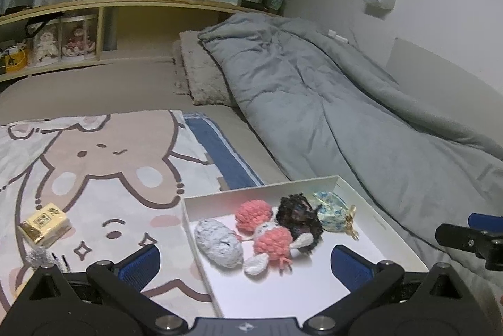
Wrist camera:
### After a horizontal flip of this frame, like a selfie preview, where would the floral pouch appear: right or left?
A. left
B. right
A. left

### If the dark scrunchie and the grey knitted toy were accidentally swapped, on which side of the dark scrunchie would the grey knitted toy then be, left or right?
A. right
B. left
A. right

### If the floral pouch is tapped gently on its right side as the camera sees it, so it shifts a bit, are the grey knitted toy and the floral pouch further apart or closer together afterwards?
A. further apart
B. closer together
B. closer together

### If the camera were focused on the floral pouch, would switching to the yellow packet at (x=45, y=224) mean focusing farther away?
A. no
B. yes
A. no

